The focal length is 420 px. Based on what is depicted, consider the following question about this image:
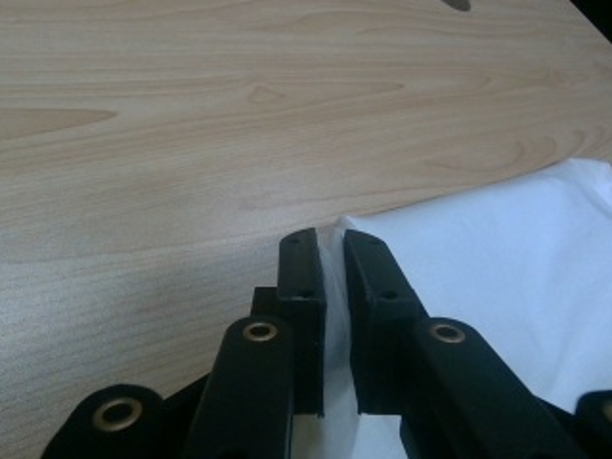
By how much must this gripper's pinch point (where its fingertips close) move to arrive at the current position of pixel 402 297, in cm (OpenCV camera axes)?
(1.3, 0.5, -3.7)

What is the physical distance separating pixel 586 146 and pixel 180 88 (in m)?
0.308

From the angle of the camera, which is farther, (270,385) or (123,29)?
(123,29)

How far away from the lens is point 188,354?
0.431 feet

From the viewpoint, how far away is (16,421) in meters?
0.105

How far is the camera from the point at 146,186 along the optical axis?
0.155 meters

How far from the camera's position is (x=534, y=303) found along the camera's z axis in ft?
0.624

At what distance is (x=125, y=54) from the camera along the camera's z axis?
183mm

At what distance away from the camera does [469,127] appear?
272 millimetres

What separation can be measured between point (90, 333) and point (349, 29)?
240 millimetres

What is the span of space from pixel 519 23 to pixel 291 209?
0.364 m

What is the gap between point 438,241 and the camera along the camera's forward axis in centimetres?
18.4

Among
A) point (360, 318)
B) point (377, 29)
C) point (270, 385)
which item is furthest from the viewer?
point (377, 29)

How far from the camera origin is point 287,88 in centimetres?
21.7

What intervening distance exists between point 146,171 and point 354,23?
0.630 feet

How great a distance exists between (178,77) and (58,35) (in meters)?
0.052

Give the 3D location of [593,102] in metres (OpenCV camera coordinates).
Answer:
(0.257, -0.114, 0.380)

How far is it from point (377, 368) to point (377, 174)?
0.147 metres

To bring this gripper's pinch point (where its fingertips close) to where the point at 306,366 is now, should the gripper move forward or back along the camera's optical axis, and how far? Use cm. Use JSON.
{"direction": "back", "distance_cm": 3.7}

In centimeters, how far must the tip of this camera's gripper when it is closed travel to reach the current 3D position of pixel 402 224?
7.9

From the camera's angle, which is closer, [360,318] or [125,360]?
[360,318]

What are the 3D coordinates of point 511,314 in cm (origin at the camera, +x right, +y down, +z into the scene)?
(8.8, 3.7, 18.2)

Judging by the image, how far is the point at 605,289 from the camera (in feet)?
0.693

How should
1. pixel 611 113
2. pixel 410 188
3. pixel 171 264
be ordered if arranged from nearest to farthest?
pixel 171 264, pixel 410 188, pixel 611 113

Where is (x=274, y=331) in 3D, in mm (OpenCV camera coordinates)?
(-5, 17, 70)

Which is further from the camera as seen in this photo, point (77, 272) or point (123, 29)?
point (123, 29)

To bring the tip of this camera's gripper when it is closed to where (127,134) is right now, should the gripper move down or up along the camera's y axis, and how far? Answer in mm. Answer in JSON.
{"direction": "up", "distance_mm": 46}
